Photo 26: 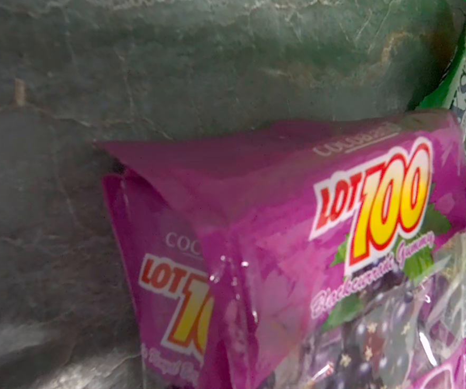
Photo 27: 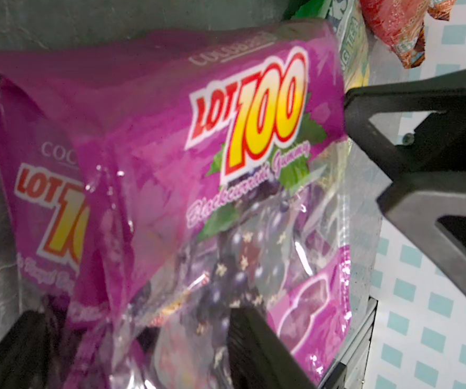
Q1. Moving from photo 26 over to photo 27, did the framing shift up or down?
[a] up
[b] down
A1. b

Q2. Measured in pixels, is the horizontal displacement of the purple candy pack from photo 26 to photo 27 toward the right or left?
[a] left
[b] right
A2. a

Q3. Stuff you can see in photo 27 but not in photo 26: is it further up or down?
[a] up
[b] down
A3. b

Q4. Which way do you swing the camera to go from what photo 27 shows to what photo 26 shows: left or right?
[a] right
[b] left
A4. b

